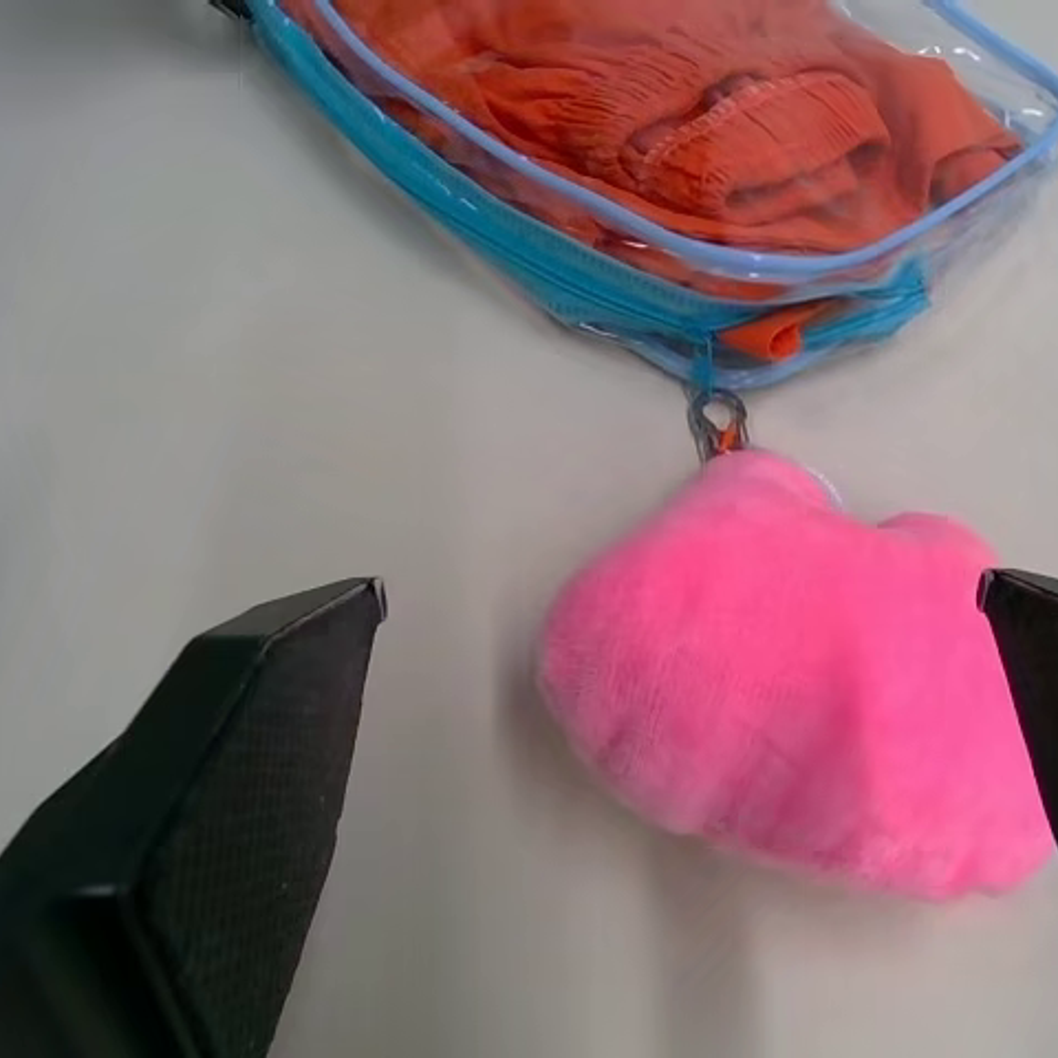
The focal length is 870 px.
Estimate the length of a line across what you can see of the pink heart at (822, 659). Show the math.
Real size ≈ 6.0 cm
Opposite edges: (758, 857), (867, 524)
Size in the image = sqrt((867 - 758)^2 + (857 - 524)^2) = 350 px
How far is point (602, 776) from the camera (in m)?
0.139
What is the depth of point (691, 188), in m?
0.218
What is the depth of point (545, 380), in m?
0.227
